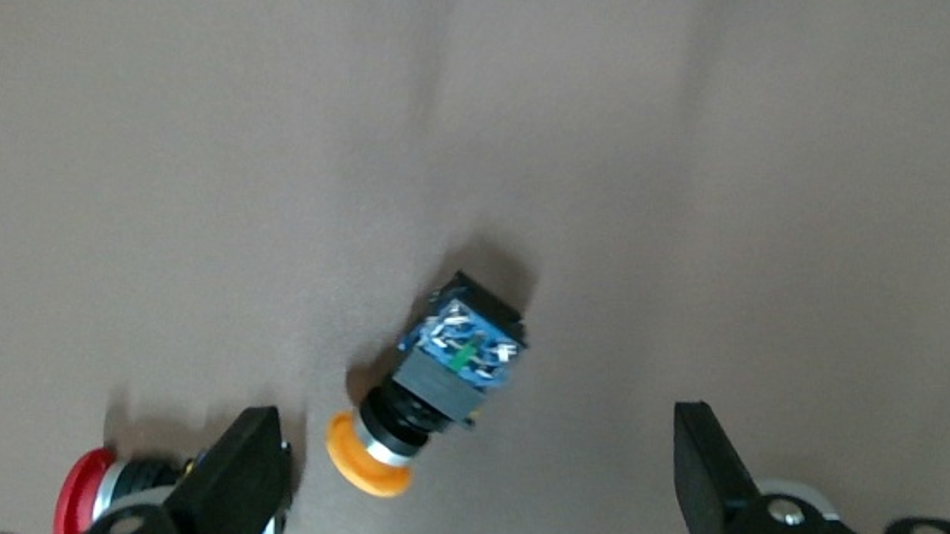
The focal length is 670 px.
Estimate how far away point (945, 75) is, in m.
0.25
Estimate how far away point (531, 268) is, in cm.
25.9
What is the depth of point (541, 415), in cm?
27.5
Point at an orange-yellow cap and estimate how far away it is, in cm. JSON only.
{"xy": [382, 481], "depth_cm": 24.3}
